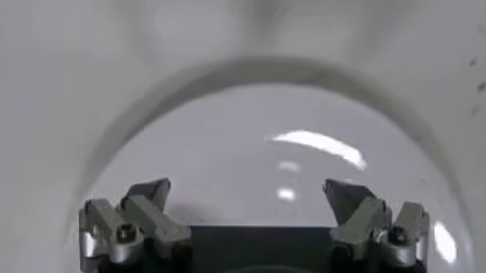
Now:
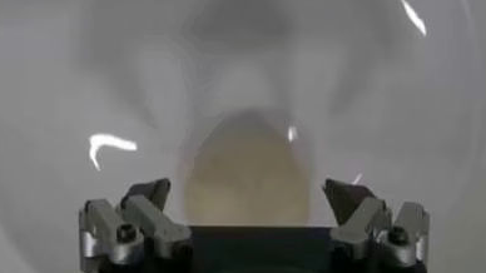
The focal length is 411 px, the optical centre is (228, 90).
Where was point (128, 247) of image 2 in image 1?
on the gripper
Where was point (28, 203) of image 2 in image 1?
out of view
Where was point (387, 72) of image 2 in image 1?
out of view
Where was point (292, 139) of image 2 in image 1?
out of view
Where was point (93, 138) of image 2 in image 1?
out of view
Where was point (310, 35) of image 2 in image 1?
hidden
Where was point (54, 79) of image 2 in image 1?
hidden
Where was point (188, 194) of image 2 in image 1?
out of view
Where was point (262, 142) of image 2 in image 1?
out of view
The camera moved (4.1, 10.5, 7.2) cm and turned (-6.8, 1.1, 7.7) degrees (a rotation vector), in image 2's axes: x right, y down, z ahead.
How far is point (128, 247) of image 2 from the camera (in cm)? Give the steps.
Same point in image 1: it moves with the camera, so can't triangulate
Estimated depth ≈ 14.2 cm
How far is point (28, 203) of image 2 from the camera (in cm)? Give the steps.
Same point in image 1: out of view, so can't triangulate
Estimated depth ≈ 26.4 cm
